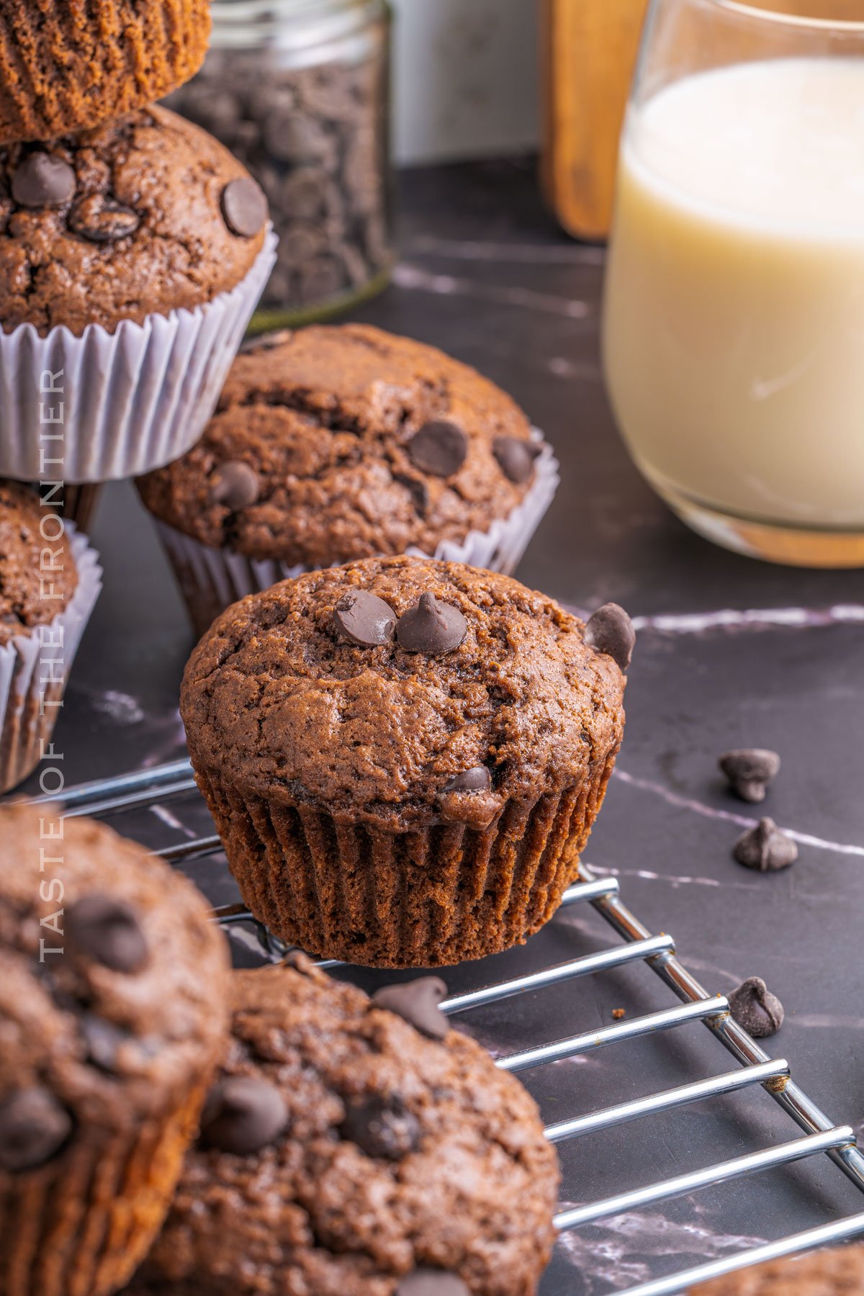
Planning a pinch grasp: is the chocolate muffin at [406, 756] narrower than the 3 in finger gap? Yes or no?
yes

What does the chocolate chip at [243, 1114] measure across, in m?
0.011

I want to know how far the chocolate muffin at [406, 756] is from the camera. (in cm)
33.5

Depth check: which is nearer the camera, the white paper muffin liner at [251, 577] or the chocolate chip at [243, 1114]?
chocolate chip

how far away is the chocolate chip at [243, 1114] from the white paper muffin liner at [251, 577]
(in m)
0.147

